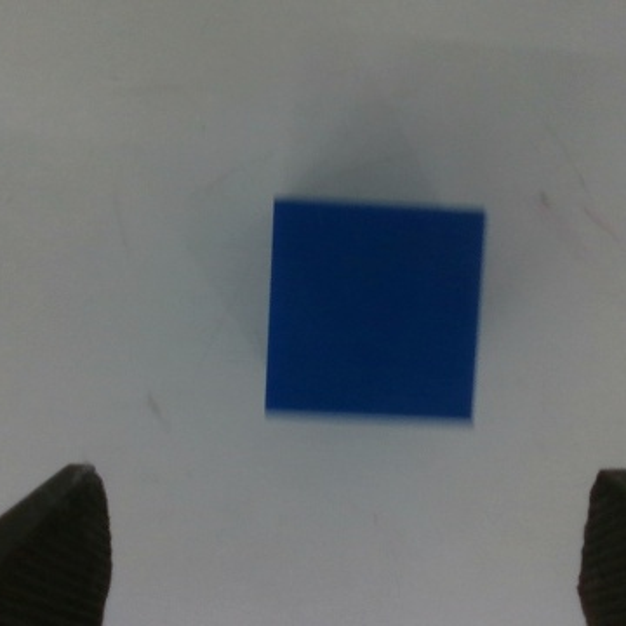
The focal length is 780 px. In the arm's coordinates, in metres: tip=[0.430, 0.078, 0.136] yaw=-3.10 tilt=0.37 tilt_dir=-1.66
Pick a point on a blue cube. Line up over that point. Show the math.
Blue cube: pixel (378, 312)
Going straight down, the gripper lands at: (305, 427)
Offset right in the picture ≈ 0.014 m
Offset up in the picture ≈ 0.033 m
Picture right, in the arm's axes = (cos(yaw), sin(yaw)) = (cos(-3.10), sin(-3.10)) = (-0.999, -0.042)
Picture up, in the arm's axes = (-sin(yaw), cos(yaw)) = (0.042, -0.999)
Move = offset right * picture right + offset up * picture up = 0.014 * (-0.999, -0.042) + 0.033 * (0.042, -0.999) = (-0.013, -0.034) m
Target = tip + move = (0.430, 0.078) + (-0.013, -0.034) = (0.417, 0.044) m
Distance to move = sqrt((-0.013)^2 + (-0.034)^2) = 0.036 m
Already lined up (within 0.02 m)? 0.036 >= 0.02, so no
